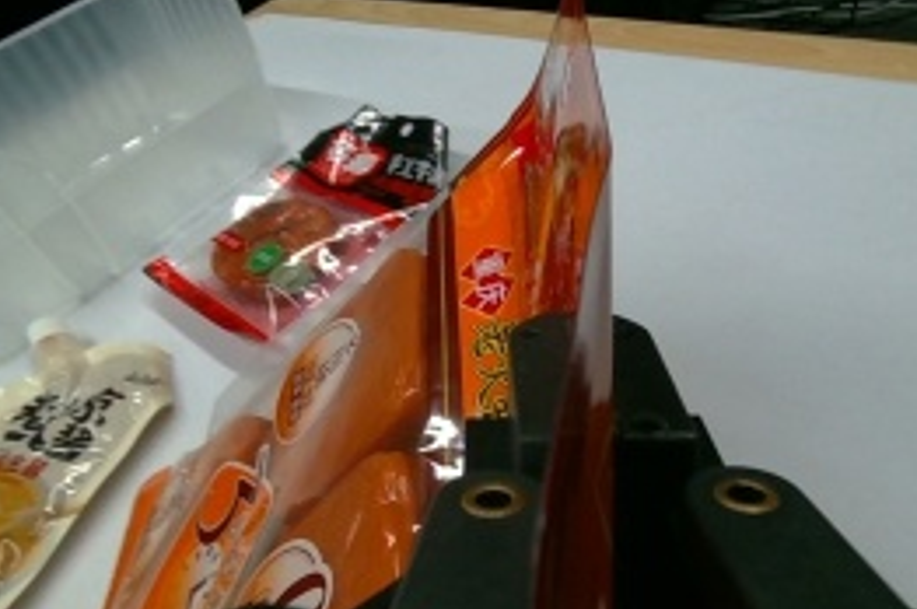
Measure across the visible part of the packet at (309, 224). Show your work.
Physical size ≈ 14.9 cm
Opposite edges: (197, 310), (442, 123)
Size in the image = √((442 − 197)² + (310 − 123)²) = 308 px
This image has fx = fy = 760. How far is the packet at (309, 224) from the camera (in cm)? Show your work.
Distance from the camera = focal length × physical size ÷ size in the image = 760 × 14.9 ÷ 308 = 36.8 cm
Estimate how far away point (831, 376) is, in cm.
25.6
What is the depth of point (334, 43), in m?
0.58
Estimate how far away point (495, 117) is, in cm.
43.8
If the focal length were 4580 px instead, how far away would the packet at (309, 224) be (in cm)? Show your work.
Distance from the camera = focal length × physical size ÷ size in the image = 4580 × 14.9 ÷ 308 = 221.6 cm
